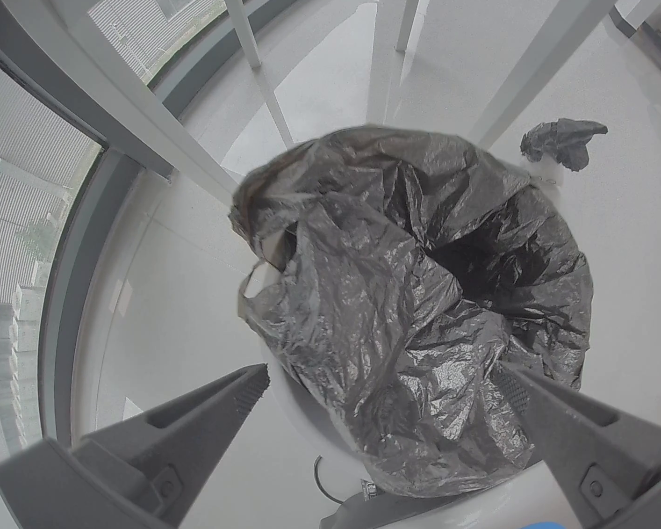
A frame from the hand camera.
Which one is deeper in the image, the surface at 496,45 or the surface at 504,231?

surface at 496,45

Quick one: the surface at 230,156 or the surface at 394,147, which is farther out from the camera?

surface at 230,156

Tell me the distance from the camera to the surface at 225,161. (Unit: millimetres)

417

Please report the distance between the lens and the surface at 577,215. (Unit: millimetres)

343

